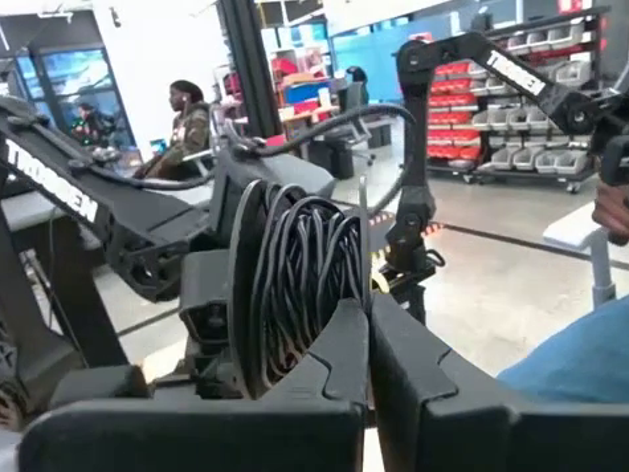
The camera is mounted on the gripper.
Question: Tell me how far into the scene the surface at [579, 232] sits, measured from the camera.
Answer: About 34.1 in

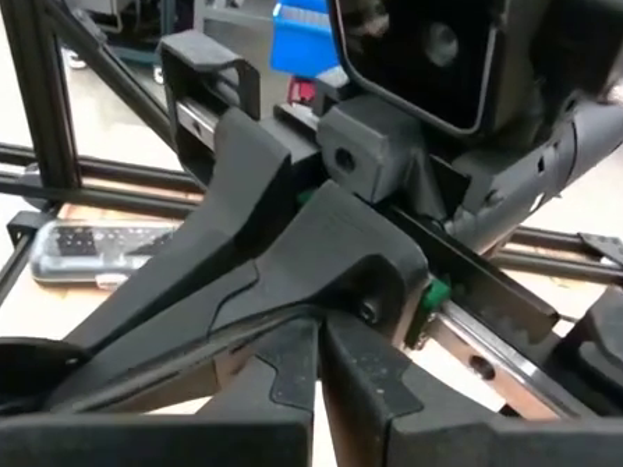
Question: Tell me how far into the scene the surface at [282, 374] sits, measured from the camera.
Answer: About 2.7 in

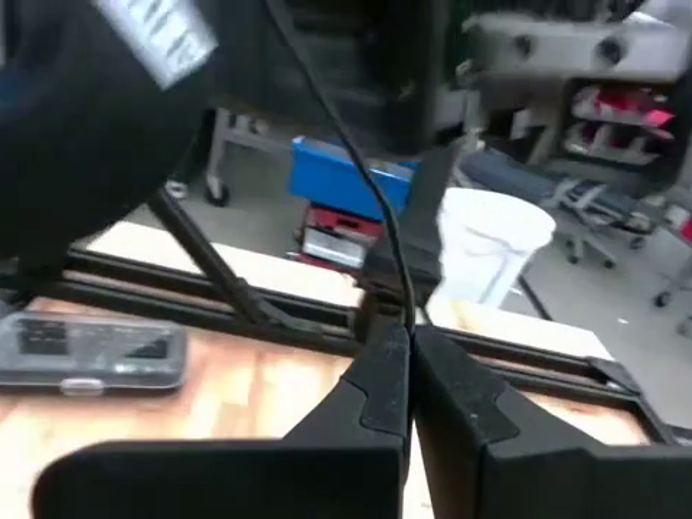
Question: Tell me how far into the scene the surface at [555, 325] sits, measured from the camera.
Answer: About 28.9 in

